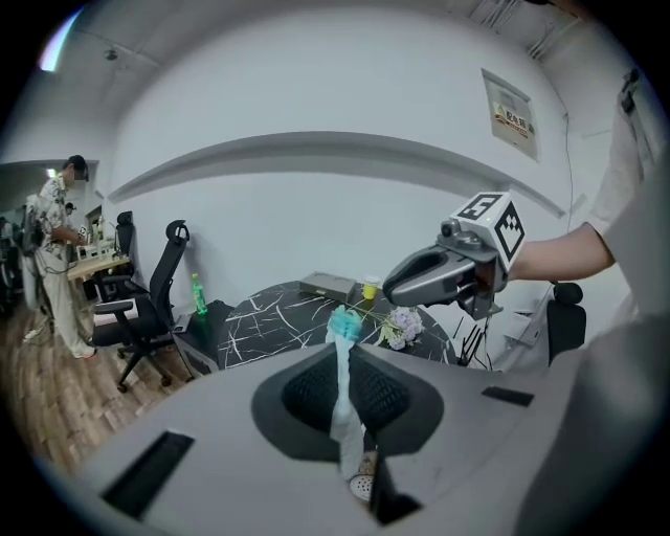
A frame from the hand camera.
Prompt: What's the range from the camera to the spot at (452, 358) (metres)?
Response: Approx. 0.385 metres

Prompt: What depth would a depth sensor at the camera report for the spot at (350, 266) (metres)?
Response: Approx. 0.895 metres

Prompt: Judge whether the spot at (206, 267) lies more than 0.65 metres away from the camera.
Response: Yep

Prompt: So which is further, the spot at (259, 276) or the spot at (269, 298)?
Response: The spot at (259, 276)

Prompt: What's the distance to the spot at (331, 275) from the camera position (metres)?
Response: Approx. 0.847 metres

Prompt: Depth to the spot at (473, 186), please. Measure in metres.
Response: Approx. 0.685 metres

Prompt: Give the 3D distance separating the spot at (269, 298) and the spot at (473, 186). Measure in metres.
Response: Approx. 1.224 metres

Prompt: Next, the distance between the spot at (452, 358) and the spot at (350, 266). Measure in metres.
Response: Approx. 0.651 metres

